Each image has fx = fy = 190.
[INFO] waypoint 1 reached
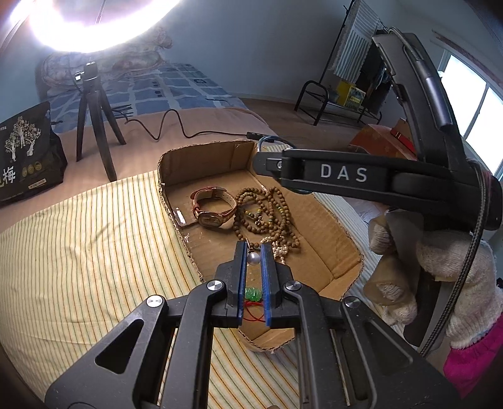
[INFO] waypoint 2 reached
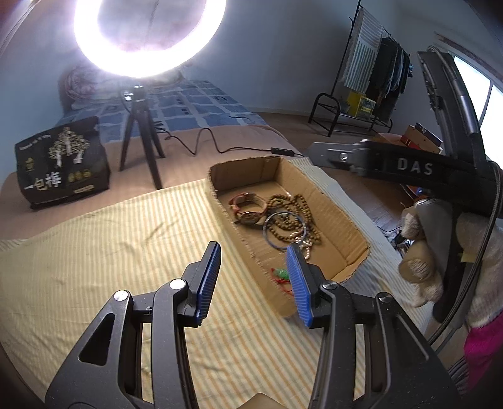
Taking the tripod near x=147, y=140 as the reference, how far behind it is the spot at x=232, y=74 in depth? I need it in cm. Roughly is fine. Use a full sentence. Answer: Behind the tripod near x=147, y=140, at a greater camera distance, sits the spot at x=232, y=74, by 114 cm.
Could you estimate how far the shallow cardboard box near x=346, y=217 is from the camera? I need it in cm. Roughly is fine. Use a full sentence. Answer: Seen from the camera, the shallow cardboard box near x=346, y=217 lies at a depth of 30 cm.
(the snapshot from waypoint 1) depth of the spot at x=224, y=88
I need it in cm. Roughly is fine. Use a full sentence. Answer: From where the picture was taken, the spot at x=224, y=88 is about 156 cm away.
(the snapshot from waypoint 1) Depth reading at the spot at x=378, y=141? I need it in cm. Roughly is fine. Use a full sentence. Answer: Looking through the camera, the spot at x=378, y=141 is about 126 cm away.
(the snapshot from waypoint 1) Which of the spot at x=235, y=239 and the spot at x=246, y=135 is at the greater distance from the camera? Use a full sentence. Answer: Between the spot at x=235, y=239 and the spot at x=246, y=135, the one lying at greater depth is the spot at x=246, y=135.
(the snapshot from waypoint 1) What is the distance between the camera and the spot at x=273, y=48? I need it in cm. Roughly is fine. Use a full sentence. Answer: Seen from the camera, the spot at x=273, y=48 lies at a depth of 141 cm.
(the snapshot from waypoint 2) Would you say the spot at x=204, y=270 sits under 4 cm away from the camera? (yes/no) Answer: no
